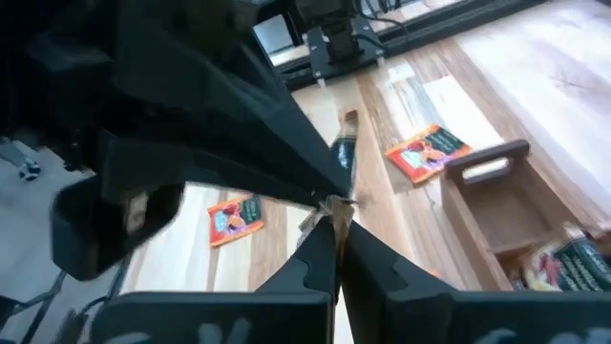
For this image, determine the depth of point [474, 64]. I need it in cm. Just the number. 44.4
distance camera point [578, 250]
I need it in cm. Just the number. 19.1
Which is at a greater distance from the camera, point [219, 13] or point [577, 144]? point [577, 144]
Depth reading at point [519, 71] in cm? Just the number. 40.3
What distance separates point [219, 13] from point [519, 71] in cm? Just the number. 44.4
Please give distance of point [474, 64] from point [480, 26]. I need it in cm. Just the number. 10.8
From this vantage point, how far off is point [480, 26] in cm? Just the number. 50.0
